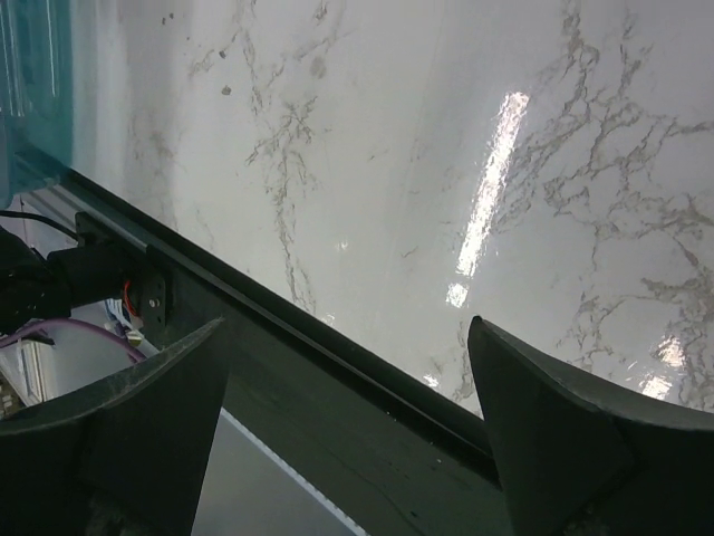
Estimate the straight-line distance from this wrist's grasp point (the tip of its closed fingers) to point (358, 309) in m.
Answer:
0.149

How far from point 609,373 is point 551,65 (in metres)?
0.146

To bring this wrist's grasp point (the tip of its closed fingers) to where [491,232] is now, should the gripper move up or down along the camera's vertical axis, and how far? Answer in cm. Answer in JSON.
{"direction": "up", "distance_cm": 4.0}

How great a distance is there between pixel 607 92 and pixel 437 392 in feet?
0.609

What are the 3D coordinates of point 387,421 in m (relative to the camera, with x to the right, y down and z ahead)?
(0.023, 0.106, 0.303)

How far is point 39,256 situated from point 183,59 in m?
0.251

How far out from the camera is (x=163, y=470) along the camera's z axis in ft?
0.314

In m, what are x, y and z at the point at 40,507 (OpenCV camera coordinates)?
(-0.044, 0.034, 0.061)

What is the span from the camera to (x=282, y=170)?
1.017 ft

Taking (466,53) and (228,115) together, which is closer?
(466,53)

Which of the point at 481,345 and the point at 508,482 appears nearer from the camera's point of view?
the point at 508,482

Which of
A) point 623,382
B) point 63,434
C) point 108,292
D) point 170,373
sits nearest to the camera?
point 63,434

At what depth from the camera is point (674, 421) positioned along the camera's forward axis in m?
0.065

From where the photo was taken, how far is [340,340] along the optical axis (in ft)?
1.038

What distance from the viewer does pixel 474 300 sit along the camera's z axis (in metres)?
0.243

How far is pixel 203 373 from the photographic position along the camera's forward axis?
121 millimetres

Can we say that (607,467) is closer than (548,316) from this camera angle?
Yes

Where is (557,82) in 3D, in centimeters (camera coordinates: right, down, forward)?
(9.0, -8.4, 19.3)

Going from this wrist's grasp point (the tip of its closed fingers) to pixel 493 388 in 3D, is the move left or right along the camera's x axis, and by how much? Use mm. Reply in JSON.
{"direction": "right", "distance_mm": 42}

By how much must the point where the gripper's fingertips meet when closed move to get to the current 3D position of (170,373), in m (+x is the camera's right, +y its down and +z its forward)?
(-0.041, 0.003, -0.049)

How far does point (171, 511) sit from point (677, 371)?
207 mm

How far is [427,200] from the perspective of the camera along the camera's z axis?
9.69 inches

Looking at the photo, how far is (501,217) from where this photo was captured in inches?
8.77

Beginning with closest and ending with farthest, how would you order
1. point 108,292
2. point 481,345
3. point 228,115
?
point 481,345 < point 228,115 < point 108,292

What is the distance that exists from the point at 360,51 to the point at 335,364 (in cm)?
21.1

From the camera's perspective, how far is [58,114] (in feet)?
1.672

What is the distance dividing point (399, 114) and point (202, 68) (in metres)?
0.185
